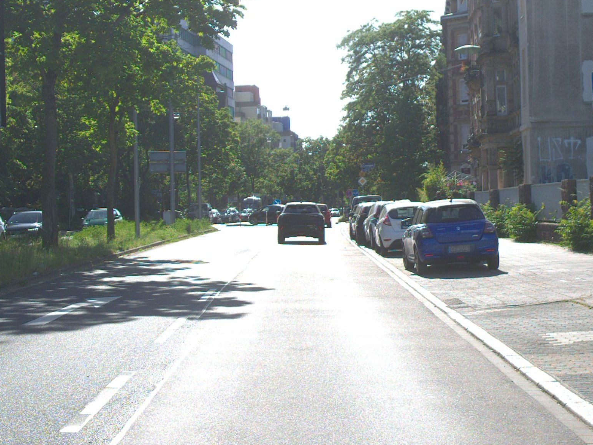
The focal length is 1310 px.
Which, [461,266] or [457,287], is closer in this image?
[457,287]

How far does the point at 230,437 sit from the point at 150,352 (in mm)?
4640

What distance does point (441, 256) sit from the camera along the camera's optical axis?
2688 centimetres

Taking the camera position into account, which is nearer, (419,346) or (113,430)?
(113,430)

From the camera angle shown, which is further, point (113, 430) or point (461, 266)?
point (461, 266)

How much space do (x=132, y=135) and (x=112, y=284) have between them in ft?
65.0

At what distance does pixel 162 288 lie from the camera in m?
22.9

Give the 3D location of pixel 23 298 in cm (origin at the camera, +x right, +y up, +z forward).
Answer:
(-423, -117, 2045)

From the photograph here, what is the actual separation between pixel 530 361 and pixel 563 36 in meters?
43.6

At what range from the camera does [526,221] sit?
40.6m

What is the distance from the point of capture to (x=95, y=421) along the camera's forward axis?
29.4ft

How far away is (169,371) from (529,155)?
155 feet

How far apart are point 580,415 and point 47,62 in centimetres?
2445

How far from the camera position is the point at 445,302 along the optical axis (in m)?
20.1

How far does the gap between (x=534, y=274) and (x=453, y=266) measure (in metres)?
4.64

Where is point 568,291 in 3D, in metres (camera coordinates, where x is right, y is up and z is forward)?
(4.29, -1.08, 20.63)

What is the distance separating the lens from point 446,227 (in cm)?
2699

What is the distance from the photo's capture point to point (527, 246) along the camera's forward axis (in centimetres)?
3597

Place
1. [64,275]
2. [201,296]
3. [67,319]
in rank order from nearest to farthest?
[67,319] < [201,296] < [64,275]

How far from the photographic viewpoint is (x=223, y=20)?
3119 centimetres

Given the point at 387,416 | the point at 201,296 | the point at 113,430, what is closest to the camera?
the point at 113,430

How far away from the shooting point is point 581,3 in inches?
2144

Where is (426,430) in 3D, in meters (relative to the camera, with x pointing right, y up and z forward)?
(0.89, -1.42, 9.02)
